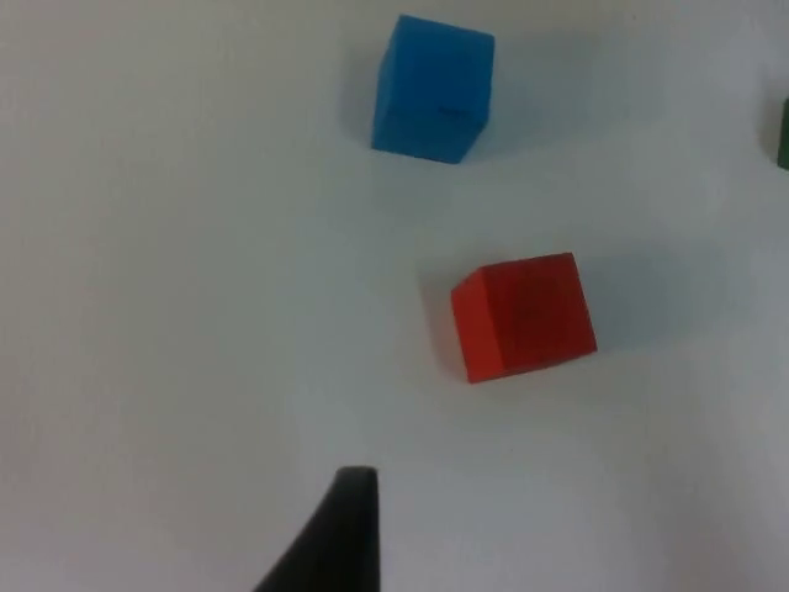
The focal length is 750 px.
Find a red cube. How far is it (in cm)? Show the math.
Position in the image: (524, 316)
Opposite edges: (455, 331), (584, 300)
Span in the image = √((584 − 455)² + (331 − 300)²) = 133 px
Physical span ≈ 6.6 cm
Depth = focal length × physical span / span in the image = 750 × 6.6 / 133 = 37.2 cm
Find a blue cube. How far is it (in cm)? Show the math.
Position in the image: (432, 90)
Opposite edges: (421, 158), (447, 25)
Span in the image = √((447 − 421)² + (158 − 25)²) = 136 px
Physical span ≈ 6.6 cm
Depth = focal length × physical span / span in the image = 750 × 6.6 / 136 = 36.4 cm
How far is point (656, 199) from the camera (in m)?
0.43
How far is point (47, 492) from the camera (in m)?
0.32
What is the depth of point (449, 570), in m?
0.35
